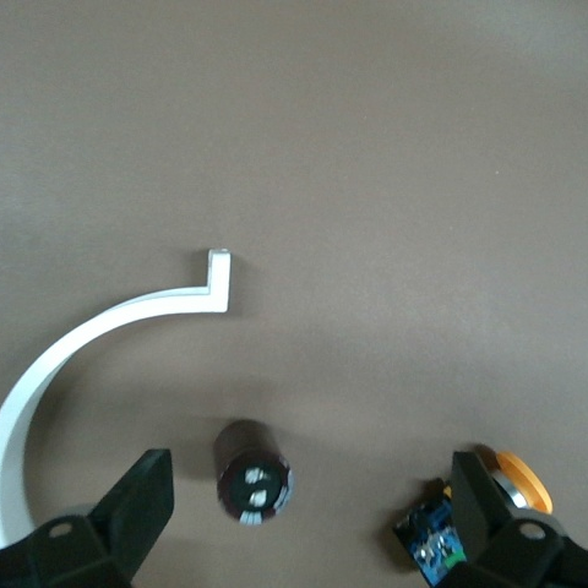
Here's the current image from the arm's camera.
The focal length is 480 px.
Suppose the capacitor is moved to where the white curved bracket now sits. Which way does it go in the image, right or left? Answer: left
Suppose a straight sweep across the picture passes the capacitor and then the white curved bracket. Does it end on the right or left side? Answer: left
